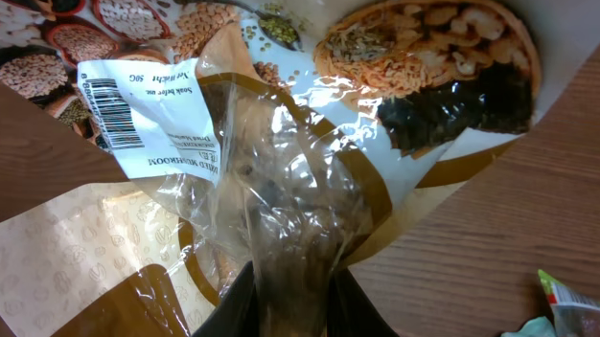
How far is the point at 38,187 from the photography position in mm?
413

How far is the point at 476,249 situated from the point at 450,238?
0.029 metres

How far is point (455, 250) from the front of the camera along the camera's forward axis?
0.344 meters

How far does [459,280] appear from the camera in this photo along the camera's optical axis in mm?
334

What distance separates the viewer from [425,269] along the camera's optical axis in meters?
0.340

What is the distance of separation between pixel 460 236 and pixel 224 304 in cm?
34.6

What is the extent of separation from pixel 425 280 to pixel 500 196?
13.4 cm

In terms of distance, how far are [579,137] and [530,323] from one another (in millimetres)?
229

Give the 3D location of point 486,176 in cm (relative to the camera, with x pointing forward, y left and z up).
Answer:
(36.9, -22.1, -1.0)

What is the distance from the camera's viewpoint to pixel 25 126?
0.449 m

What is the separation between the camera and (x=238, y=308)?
66 mm

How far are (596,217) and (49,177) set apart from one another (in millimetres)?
675

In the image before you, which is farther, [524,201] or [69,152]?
[69,152]

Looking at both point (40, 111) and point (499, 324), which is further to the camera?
point (40, 111)

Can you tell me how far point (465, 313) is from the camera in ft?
1.059

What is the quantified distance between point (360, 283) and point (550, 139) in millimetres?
290

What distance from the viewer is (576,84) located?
1.311 ft

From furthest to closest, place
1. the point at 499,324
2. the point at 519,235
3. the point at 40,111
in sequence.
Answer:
the point at 40,111
the point at 519,235
the point at 499,324

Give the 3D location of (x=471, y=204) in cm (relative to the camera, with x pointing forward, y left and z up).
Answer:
(36.0, -19.7, -4.1)

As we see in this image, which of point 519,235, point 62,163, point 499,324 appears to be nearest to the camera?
point 499,324

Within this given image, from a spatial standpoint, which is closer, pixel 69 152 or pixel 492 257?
pixel 492 257

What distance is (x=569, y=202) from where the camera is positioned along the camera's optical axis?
35.2 cm

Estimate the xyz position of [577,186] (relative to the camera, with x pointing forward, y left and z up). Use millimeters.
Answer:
(357, -317, -20)
